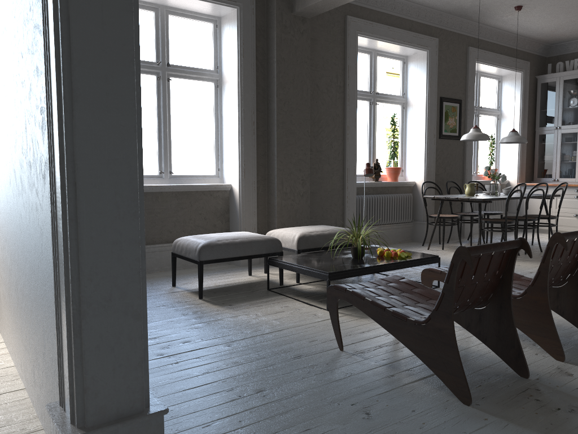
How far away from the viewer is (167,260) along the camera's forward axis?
525cm

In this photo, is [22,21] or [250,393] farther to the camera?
[250,393]

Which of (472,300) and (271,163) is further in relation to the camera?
(271,163)

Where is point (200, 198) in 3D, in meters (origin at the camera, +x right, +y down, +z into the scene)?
(-1.20, -0.21, 5.45)

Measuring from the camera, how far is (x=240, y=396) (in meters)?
2.32

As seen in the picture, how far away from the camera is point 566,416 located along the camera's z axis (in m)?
2.14

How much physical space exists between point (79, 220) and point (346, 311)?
8.64 feet

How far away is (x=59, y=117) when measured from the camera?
1375 mm

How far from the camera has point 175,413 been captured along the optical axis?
2.15 m

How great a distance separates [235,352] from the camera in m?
2.89

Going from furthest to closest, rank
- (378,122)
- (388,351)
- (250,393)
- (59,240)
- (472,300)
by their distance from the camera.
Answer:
(378,122), (388,351), (472,300), (250,393), (59,240)

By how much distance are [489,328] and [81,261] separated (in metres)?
2.11

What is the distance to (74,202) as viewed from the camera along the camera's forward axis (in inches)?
54.5

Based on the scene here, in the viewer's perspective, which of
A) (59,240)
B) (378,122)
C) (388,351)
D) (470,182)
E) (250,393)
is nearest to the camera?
(59,240)

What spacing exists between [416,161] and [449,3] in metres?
2.18

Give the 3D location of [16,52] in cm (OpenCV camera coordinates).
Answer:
(-122, -68, 208)

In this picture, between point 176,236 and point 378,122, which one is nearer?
point 176,236

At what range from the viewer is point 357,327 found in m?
3.36

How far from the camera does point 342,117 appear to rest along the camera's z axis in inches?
249

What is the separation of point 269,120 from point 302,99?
1.47ft

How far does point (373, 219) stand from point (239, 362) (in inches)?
175

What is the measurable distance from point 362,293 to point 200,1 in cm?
376

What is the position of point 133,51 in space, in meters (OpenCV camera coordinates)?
(-0.51, -0.47, 1.43)
